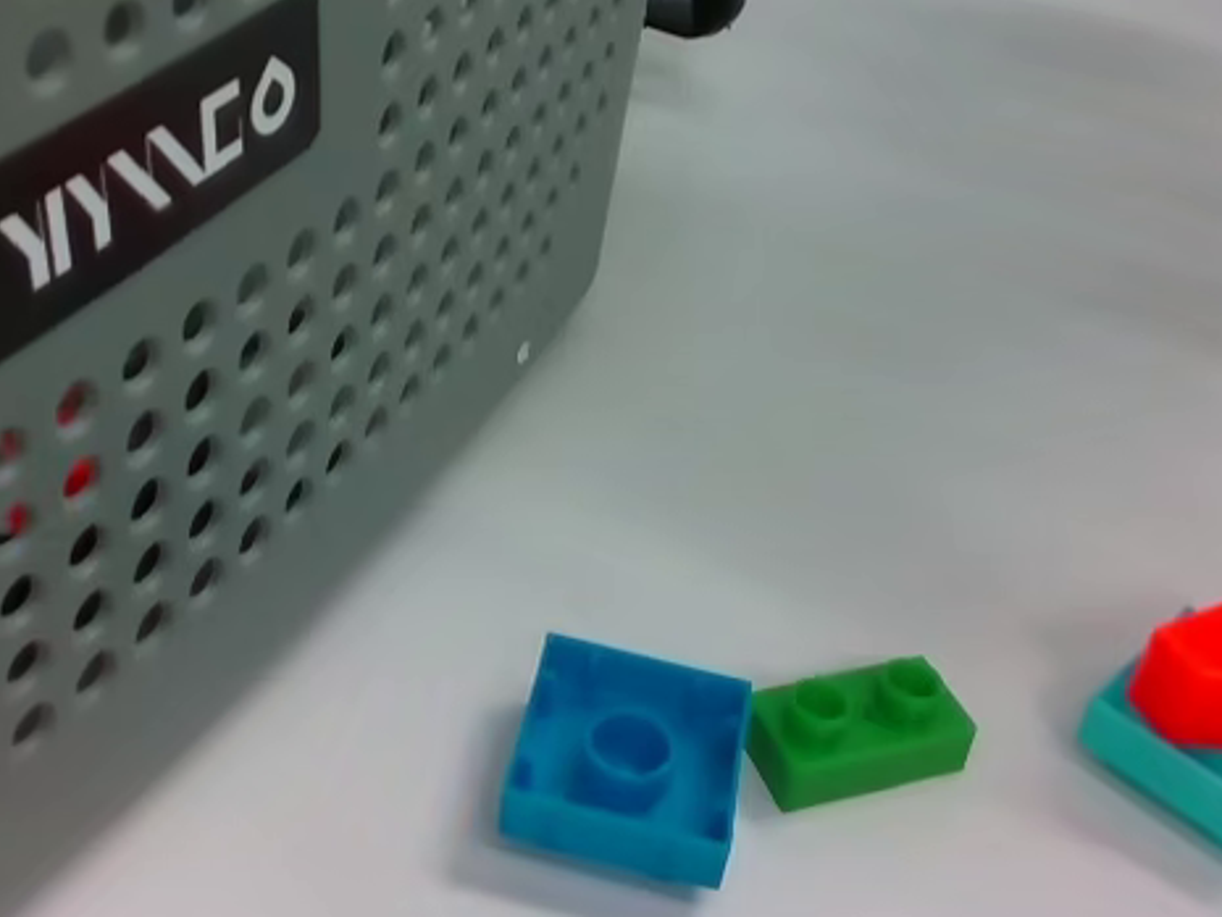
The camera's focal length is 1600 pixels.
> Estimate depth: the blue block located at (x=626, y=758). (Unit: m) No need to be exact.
Depth: 0.23 meters.
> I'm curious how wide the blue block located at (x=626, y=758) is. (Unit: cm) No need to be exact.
About 3 centimeters.
